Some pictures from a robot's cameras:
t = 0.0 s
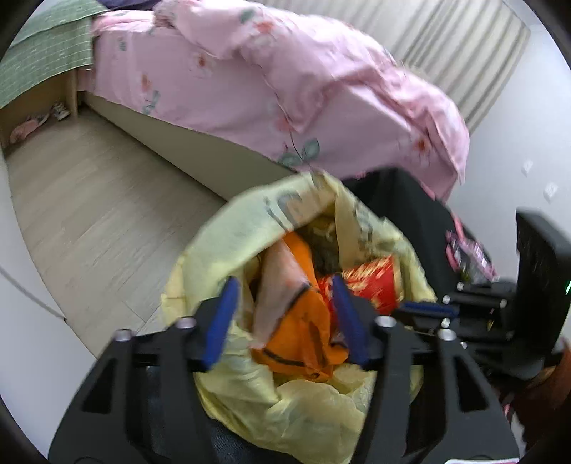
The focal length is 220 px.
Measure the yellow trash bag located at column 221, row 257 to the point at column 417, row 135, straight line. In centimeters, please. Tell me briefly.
Looks like 48.5cm.
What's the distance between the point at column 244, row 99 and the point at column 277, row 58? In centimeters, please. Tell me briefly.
They're about 18.6cm apart.
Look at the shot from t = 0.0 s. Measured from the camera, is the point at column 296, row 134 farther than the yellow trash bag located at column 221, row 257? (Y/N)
Y
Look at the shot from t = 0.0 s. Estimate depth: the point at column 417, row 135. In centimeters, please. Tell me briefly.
The depth is 39.4cm.
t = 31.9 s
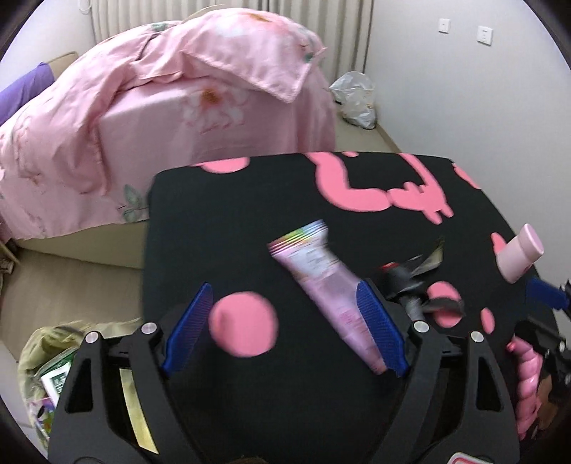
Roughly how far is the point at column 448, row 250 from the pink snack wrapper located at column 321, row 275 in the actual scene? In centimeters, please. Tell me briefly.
Somewhere around 16.0cm.
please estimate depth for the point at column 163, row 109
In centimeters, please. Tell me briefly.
26.0cm from the camera.
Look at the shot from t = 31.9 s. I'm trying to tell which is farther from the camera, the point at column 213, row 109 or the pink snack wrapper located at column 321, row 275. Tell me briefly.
I'd go with the point at column 213, row 109.
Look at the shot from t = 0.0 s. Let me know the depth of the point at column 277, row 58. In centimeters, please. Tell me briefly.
Close to 33.2cm.
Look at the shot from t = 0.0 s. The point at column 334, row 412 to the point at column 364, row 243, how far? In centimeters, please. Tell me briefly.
Approximately 16.2cm.
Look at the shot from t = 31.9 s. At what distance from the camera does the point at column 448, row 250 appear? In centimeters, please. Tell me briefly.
The depth is 18.5cm.
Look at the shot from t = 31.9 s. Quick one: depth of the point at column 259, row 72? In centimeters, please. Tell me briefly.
Looks like 20.7cm.
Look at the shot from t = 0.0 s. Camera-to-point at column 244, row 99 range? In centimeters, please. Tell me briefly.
Estimated at 49.5cm.
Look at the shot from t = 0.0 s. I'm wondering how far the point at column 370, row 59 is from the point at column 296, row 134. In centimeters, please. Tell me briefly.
They're about 27.6cm apart.
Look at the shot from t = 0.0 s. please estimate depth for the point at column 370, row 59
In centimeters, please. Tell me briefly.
37.6cm or so.
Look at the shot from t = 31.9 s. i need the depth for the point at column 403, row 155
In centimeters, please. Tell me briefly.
That's 30.3cm.
